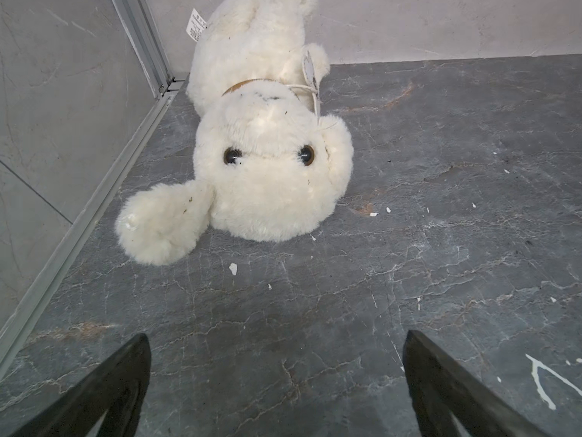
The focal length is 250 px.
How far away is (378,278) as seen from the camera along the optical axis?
200 mm

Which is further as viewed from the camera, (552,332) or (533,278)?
(533,278)

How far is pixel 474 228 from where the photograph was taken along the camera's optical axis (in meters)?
0.221

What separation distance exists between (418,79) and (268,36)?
253 mm

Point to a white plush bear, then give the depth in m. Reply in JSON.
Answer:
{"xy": [268, 178], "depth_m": 0.173}

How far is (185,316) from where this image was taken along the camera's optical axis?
189mm

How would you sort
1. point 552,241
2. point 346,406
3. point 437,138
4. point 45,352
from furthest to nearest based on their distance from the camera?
point 437,138 > point 552,241 > point 45,352 > point 346,406

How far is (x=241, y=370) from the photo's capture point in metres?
0.168

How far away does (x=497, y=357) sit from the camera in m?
0.167

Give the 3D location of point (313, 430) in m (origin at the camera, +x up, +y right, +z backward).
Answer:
(-0.113, 0.013, -0.150)

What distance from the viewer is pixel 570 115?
0.977ft

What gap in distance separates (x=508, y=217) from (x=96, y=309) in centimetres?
34.5

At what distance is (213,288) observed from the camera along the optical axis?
0.200 m

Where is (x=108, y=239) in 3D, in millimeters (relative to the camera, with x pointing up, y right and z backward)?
(-19, -173, -232)

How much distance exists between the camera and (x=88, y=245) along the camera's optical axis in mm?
230

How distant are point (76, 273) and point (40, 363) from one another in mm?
66

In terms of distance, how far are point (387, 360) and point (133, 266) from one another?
20.8cm

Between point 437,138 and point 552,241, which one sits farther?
point 437,138
